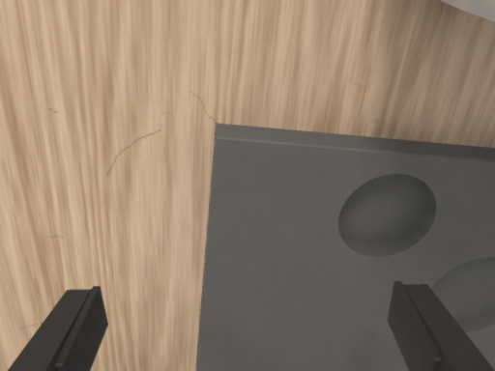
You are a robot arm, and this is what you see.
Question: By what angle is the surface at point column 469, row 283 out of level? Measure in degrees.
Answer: about 0 deg

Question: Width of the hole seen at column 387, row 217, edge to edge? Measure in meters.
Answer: about 0.033 m

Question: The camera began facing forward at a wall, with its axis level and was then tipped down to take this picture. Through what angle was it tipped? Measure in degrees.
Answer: about 61 deg

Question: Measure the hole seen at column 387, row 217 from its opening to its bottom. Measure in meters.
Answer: about 0.008 m

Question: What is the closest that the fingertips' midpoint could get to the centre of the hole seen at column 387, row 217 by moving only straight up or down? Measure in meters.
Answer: about 0.048 m

